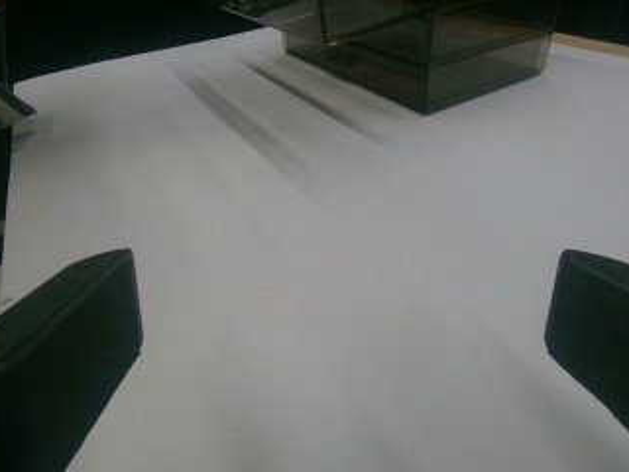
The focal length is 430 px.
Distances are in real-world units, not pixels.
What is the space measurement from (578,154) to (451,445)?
0.21 metres

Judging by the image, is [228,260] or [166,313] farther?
[228,260]

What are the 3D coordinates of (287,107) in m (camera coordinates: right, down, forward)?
(-0.022, -0.107, 0.355)

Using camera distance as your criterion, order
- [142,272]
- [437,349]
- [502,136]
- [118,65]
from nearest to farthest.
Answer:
1. [437,349]
2. [142,272]
3. [502,136]
4. [118,65]

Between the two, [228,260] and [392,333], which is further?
[228,260]

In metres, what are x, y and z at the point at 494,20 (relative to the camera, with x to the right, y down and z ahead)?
(0.128, -0.154, 0.308)

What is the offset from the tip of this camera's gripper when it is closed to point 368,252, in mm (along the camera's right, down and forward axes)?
(22, 2, 94)

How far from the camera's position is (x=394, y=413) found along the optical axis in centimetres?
14.2

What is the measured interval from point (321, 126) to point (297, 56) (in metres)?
0.18

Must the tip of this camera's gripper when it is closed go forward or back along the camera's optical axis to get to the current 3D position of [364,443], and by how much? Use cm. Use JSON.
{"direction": "forward", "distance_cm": 2.2}

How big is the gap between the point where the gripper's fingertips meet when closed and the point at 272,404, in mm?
65

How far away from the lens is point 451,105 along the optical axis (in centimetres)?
33.3

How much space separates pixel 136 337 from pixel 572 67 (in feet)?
1.42

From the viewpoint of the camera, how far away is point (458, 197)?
9.41 inches

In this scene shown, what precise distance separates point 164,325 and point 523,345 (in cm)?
14.1

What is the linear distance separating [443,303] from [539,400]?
1.92 inches

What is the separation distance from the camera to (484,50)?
1.040ft

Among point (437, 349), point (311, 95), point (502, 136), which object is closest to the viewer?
point (437, 349)

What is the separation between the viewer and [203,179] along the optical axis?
0.880 ft

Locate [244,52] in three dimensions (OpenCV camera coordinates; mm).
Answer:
(-81, -212, 488)

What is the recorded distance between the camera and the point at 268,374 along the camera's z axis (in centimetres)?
15.6

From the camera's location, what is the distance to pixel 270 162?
0.924 ft

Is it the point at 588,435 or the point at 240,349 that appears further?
the point at 240,349

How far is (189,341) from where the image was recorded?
0.555 feet

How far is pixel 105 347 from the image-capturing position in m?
0.07

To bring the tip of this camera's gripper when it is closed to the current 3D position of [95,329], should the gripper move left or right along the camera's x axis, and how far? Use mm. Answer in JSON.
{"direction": "left", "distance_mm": 37}

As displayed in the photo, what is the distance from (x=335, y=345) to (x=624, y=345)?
102mm
